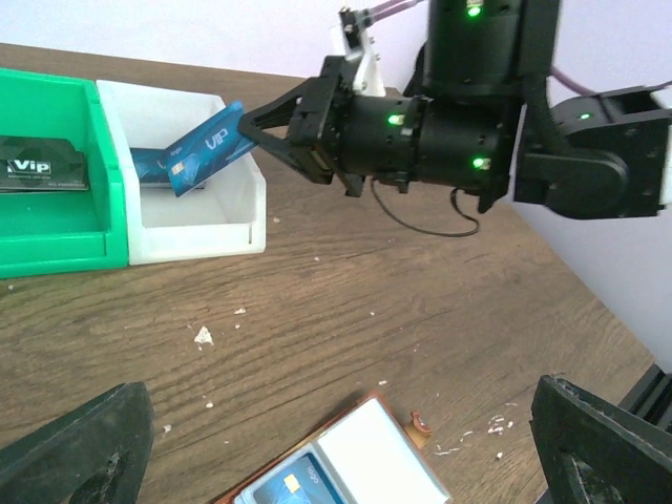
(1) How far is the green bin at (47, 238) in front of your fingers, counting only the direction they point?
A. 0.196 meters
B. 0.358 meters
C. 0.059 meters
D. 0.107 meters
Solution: A
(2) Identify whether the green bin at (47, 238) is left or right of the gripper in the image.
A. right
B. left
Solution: B
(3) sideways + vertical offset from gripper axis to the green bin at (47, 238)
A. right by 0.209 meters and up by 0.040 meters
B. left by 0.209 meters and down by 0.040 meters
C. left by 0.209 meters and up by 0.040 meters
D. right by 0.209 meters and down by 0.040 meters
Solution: B
